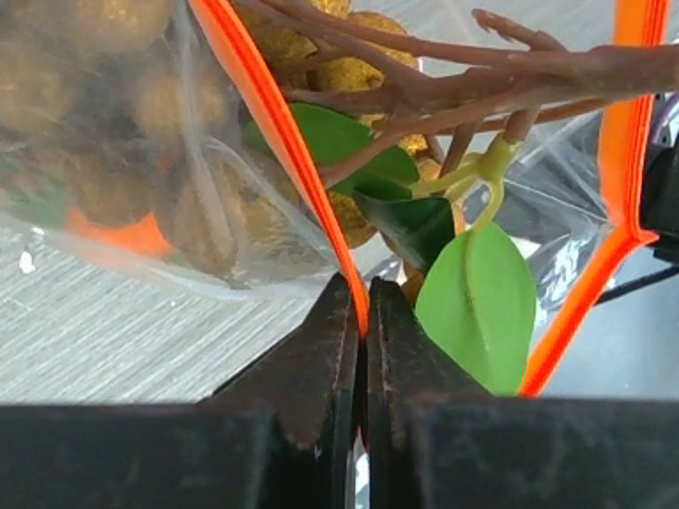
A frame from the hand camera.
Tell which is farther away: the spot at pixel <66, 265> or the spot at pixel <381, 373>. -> I think the spot at pixel <66, 265>.
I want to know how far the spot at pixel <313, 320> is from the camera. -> Its depth is about 0.114 m.
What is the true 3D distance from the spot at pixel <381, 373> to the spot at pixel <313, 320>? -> They're about 0.025 m apart.
